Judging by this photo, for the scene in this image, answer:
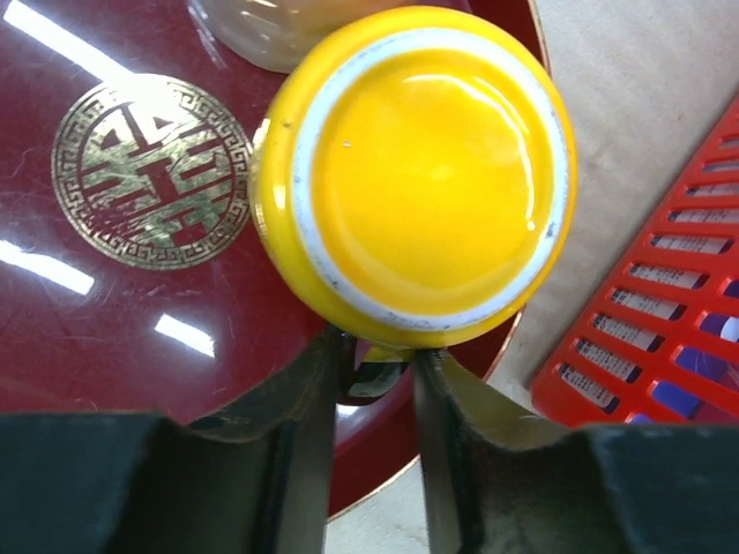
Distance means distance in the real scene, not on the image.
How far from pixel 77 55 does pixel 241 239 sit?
82mm

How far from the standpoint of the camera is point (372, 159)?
101mm

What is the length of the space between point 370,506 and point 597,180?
19.2 centimetres

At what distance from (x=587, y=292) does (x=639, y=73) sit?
0.349 ft

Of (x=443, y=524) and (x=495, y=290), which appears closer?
(x=443, y=524)

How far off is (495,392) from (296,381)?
0.041 metres

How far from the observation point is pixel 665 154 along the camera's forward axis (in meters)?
0.224

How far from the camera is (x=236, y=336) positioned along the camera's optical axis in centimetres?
18.5

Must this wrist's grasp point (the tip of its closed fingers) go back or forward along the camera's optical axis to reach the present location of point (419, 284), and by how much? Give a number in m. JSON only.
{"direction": "back", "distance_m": 0.043}

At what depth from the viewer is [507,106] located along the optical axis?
0.104 m

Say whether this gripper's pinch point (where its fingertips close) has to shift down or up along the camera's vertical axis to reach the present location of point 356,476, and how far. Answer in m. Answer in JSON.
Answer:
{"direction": "down", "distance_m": 0.065}

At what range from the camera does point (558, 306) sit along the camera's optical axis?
22.5 cm

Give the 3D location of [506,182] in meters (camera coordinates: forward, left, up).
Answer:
(0.107, -0.030, 0.024)

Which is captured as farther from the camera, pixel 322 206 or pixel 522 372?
pixel 522 372

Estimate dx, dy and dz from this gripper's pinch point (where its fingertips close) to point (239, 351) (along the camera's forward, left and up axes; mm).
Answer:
(37, 56, -10)

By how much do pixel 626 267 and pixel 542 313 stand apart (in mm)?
43

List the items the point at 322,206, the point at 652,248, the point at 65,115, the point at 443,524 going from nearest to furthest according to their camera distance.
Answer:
the point at 443,524 → the point at 322,206 → the point at 65,115 → the point at 652,248

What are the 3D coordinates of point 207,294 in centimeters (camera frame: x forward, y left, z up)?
(17.9, 6.8, -0.4)

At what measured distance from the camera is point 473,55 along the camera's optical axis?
3.90 inches

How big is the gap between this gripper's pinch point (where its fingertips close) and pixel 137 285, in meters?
0.095

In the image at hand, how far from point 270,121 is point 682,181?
7.97 inches

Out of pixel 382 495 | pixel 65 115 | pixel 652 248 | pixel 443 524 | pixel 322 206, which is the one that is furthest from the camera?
pixel 382 495

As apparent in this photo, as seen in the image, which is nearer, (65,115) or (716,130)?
(65,115)

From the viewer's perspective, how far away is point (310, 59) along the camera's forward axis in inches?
3.81

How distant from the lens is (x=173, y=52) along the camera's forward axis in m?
0.161

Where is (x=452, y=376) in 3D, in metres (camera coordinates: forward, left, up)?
(0.099, -0.016, -0.020)

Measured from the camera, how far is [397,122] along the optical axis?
10.0 cm
